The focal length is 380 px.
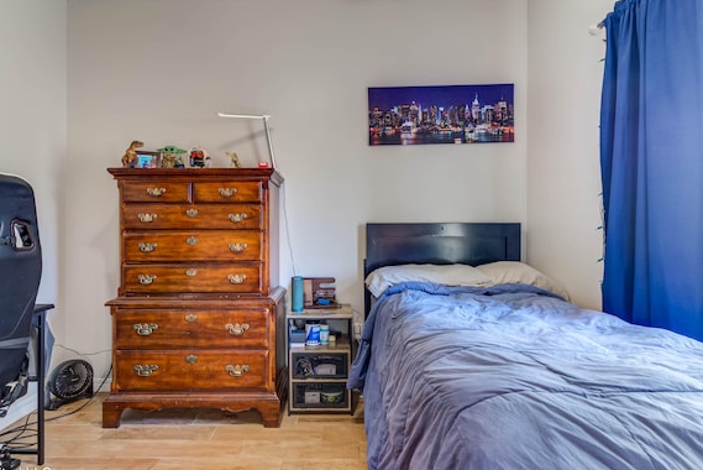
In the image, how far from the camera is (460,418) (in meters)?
0.79

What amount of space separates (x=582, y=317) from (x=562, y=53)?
1.61 metres

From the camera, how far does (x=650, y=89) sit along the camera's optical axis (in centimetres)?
154

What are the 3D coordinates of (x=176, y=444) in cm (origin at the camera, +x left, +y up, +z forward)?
(90, -107, 194)

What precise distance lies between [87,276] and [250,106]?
162cm

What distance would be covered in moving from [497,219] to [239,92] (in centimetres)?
200

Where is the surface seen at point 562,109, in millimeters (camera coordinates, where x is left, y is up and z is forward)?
(-1248, 744, 2301)

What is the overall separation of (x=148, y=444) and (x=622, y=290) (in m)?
2.38

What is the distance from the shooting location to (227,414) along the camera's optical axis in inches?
88.7

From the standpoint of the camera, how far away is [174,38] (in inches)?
103

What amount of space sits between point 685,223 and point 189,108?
275cm

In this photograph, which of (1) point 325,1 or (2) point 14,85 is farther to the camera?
(1) point 325,1

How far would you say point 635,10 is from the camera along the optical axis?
5.36 feet

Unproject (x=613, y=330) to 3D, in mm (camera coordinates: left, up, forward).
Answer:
(-946, -346, 1417)

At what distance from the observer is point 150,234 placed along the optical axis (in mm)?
2086

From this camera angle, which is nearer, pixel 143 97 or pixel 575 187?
pixel 575 187

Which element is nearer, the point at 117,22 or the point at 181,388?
the point at 181,388

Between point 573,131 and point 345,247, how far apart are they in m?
1.54

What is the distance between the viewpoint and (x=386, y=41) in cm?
266

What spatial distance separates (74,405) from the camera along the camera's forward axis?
7.76 feet

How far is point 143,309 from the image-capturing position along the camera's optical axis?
206 cm
